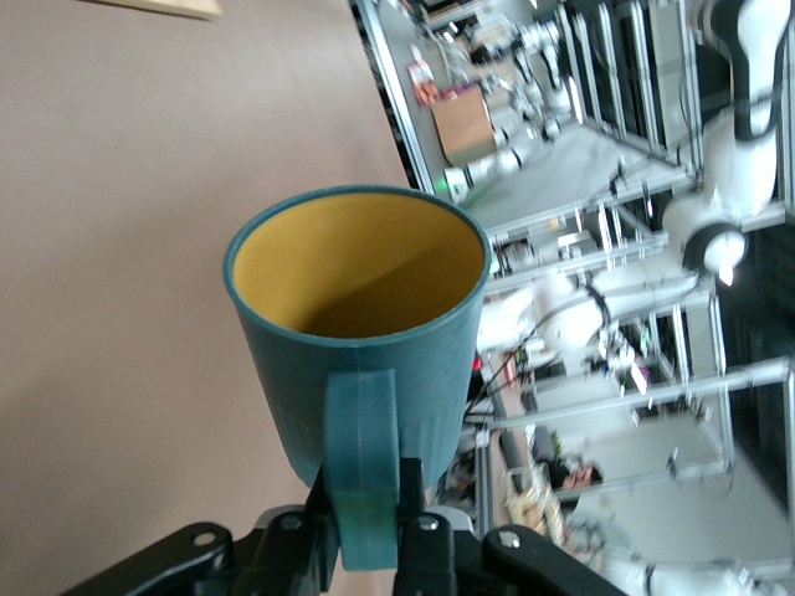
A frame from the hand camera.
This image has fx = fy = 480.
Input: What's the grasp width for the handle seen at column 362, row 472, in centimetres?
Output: Close to 1.8 cm.
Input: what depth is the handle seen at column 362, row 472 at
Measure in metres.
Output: That's 0.112 m.
